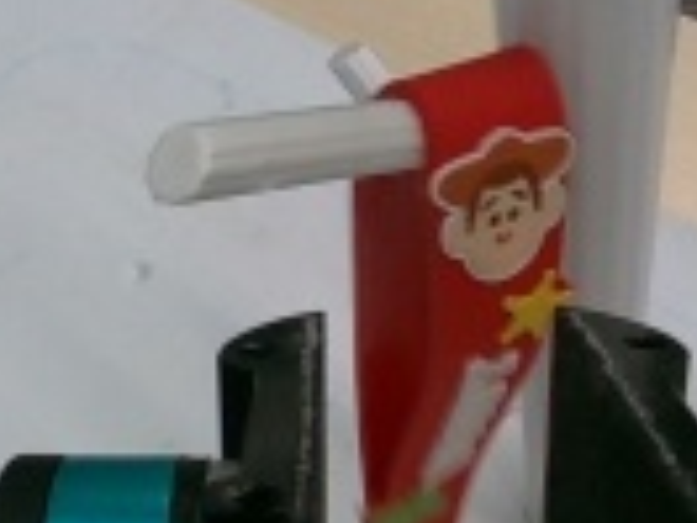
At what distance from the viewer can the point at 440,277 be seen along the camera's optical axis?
11.1 centimetres

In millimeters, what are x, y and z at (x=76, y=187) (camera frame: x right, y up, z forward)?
(-77, 20, 324)

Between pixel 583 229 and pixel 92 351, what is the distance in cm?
17.5

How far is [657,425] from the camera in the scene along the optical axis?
8.7 cm

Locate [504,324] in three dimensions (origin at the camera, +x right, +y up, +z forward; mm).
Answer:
(16, -7, 121)

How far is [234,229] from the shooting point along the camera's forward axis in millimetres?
306

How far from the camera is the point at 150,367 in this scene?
0.930 ft

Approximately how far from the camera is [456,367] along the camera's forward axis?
0.124 metres

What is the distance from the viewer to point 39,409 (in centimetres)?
28.0

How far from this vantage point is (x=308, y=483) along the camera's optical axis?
8.2cm

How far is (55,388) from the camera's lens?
0.933ft

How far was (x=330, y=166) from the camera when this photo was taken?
0.111 meters

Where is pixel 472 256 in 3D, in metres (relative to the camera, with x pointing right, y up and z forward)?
(0.012, 0.000, 0.117)
